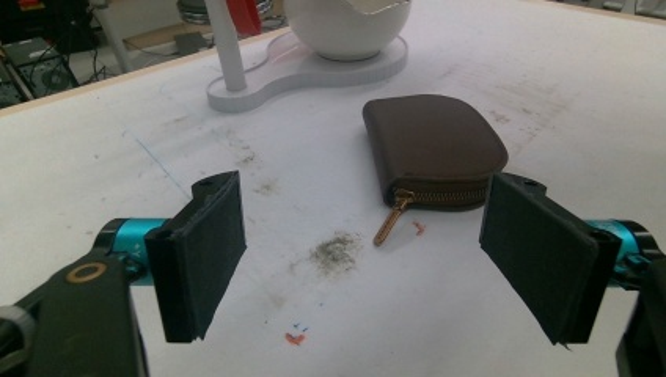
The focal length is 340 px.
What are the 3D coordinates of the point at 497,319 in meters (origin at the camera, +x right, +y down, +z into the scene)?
(0.081, 0.065, 0.167)

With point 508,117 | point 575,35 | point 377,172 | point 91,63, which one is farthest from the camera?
point 91,63

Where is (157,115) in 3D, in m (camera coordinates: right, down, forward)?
(-0.168, -0.070, 0.324)

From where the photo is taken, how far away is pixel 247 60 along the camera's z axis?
0.40 m

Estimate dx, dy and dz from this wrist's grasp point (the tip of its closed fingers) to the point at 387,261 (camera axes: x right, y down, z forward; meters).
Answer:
(0.021, 0.034, 0.081)

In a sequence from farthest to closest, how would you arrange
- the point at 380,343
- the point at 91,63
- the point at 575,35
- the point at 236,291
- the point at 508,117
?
the point at 91,63, the point at 575,35, the point at 508,117, the point at 236,291, the point at 380,343

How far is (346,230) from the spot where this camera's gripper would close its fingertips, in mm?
100

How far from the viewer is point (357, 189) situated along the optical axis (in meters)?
0.24

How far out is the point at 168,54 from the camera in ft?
6.62

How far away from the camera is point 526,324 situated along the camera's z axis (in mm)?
165

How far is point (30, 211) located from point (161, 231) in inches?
9.19

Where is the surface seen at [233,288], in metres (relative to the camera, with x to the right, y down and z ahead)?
(-0.053, 0.053, 0.182)

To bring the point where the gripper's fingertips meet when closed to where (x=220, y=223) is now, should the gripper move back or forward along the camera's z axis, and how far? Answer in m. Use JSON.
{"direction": "back", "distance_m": 0.028}

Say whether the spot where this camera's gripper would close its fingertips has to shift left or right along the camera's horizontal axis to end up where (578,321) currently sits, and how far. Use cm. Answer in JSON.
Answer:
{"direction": "right", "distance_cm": 4.2}

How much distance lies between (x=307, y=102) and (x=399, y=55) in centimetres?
13.6

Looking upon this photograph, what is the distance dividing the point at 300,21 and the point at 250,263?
0.847 ft

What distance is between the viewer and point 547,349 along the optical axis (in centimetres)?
15.7

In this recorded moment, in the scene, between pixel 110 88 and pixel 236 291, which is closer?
pixel 236 291

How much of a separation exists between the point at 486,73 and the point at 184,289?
411mm

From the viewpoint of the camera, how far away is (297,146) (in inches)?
11.05

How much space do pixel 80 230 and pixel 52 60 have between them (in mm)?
1514

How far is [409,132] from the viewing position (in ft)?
0.80

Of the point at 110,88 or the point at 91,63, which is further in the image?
the point at 91,63

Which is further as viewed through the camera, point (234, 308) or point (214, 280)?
point (234, 308)

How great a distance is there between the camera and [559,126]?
0.30m

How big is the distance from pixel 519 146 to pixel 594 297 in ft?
0.78

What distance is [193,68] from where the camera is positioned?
0.41m
